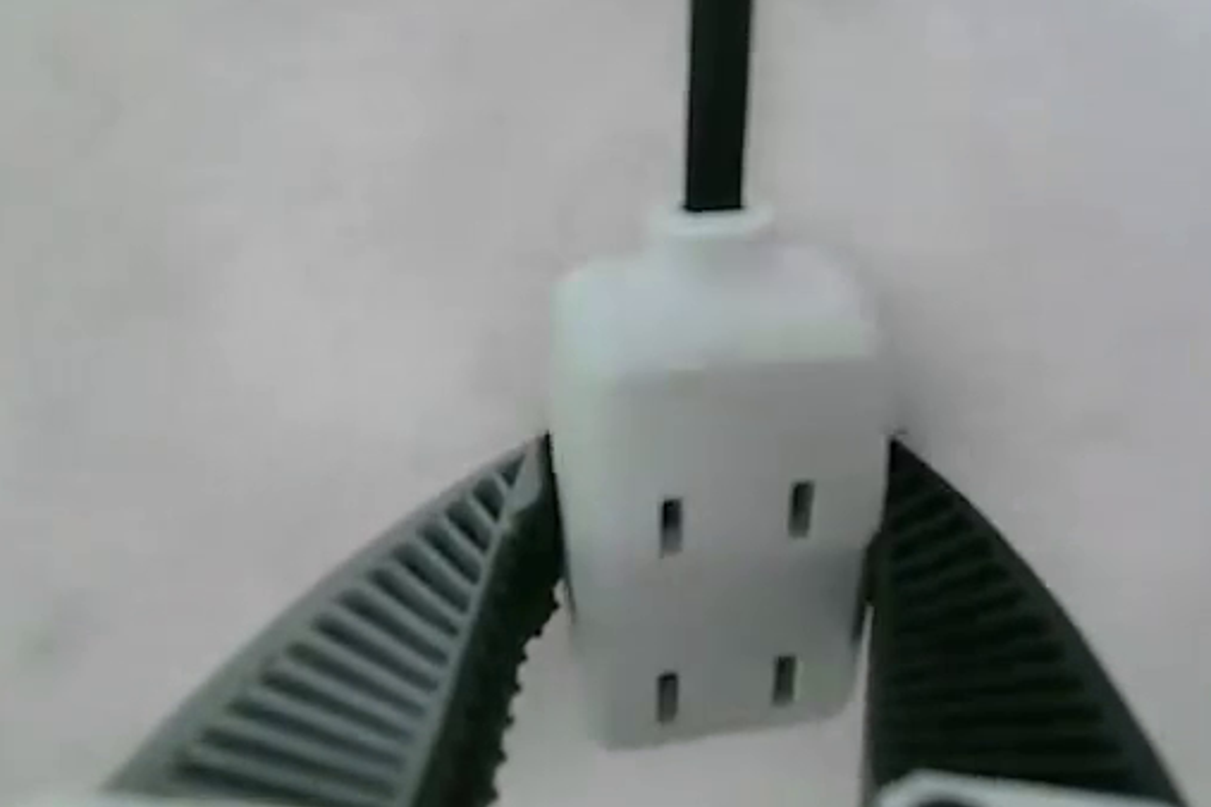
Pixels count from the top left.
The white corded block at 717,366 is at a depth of 4 in.
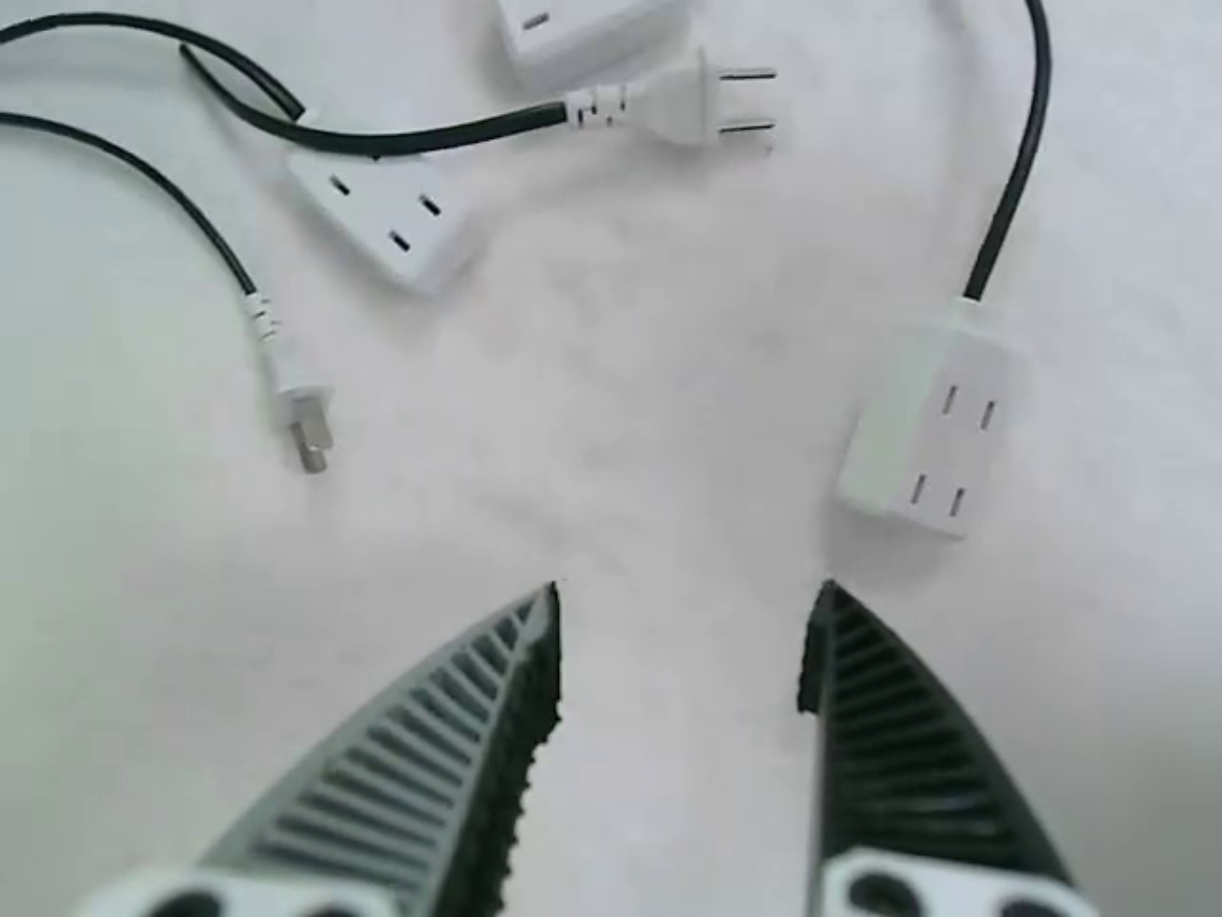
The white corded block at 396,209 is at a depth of 9 in.
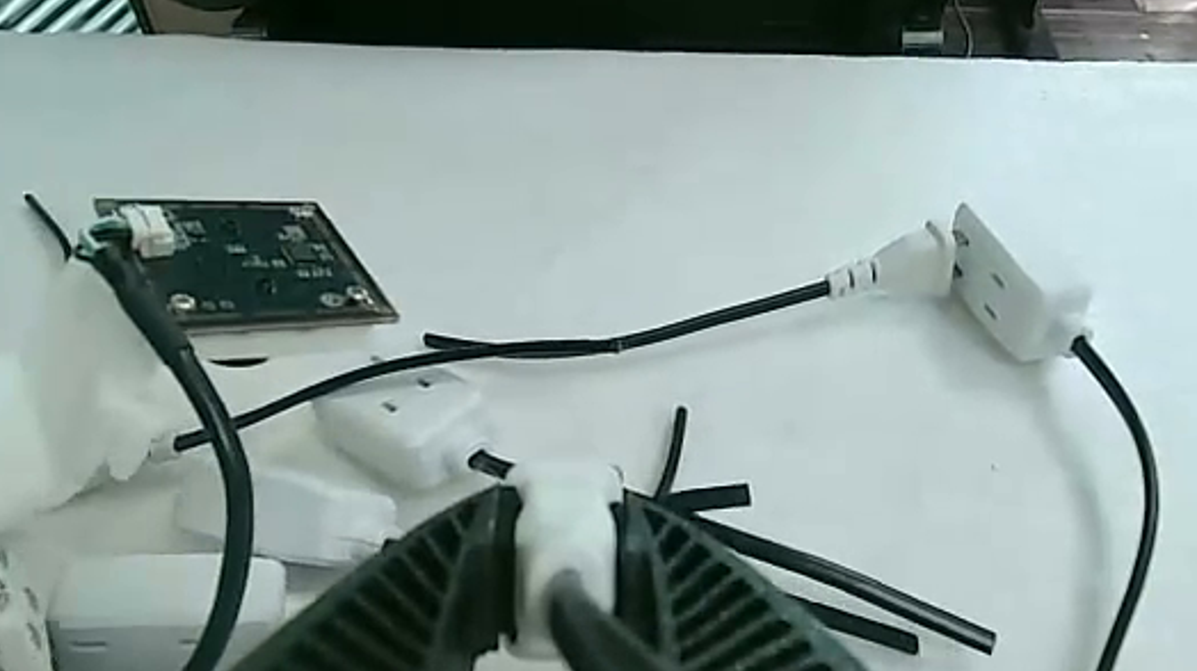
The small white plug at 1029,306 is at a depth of 12 in.
